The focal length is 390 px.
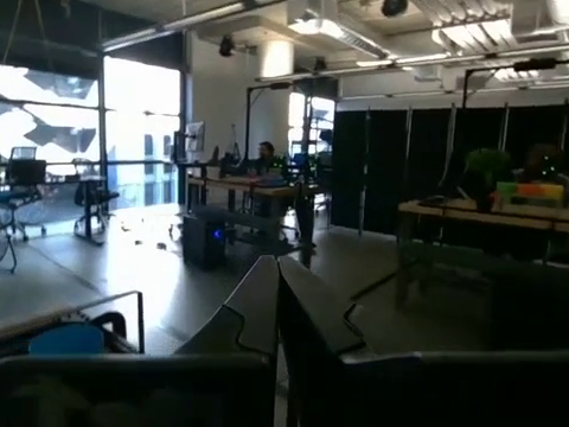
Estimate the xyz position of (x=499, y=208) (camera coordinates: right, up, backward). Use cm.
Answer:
(137.8, 3.4, -261.4)

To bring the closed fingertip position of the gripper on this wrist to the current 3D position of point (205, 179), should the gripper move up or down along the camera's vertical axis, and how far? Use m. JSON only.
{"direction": "up", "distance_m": 0.349}

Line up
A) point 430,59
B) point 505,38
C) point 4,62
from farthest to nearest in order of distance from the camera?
1. point 430,59
2. point 505,38
3. point 4,62

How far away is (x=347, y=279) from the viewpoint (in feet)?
11.959

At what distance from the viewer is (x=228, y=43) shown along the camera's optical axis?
503.1 cm

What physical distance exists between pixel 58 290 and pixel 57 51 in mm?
2783

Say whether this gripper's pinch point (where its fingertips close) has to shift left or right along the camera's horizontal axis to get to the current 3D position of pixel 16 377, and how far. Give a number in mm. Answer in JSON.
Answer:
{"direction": "left", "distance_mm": 25}

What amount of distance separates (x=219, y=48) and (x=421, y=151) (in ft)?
9.376

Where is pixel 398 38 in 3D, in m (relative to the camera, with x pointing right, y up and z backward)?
(1.431, 2.207, -4.994)

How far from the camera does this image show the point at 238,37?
5155mm

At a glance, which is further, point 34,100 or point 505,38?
point 505,38

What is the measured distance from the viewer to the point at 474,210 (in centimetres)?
262.9

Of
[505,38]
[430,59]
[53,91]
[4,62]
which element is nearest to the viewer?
[4,62]

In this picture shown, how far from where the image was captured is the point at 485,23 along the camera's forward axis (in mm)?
4225

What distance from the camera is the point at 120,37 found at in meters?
4.103

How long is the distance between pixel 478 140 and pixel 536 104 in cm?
57.4

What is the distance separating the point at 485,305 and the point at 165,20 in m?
3.913

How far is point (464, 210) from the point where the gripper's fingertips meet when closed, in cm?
278.5

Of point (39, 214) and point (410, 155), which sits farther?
point (410, 155)

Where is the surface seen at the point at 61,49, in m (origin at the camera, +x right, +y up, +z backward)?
(-2.474, 1.820, -4.027)

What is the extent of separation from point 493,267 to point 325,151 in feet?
9.955

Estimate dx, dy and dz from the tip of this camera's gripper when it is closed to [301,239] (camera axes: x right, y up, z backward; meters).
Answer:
(0.169, -0.250, -3.992)

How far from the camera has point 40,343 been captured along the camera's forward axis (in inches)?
23.93

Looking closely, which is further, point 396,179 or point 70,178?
point 396,179

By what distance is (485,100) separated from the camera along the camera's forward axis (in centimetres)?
426.2

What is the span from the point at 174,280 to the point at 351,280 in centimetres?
159.0

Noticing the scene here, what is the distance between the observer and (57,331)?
0.639m
